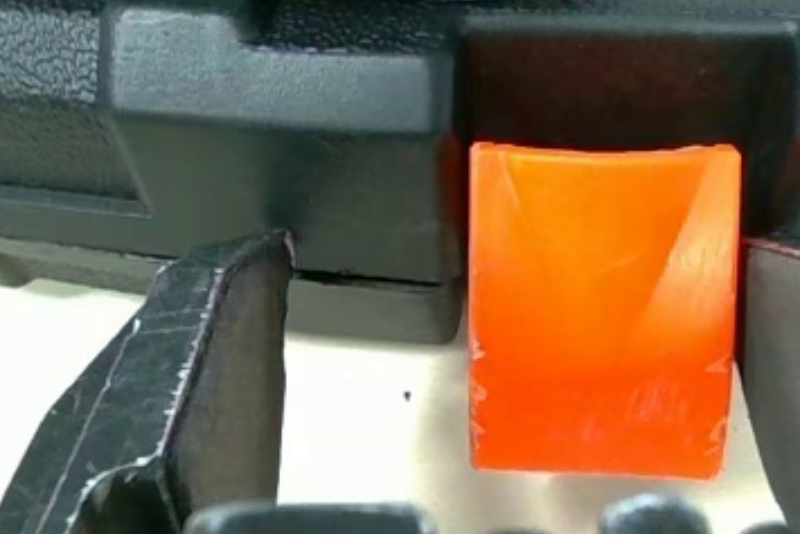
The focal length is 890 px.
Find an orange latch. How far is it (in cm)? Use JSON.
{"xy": [605, 305], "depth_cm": 9.7}
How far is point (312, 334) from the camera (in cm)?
13.8
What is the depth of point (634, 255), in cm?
9.6
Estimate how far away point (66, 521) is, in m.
0.06
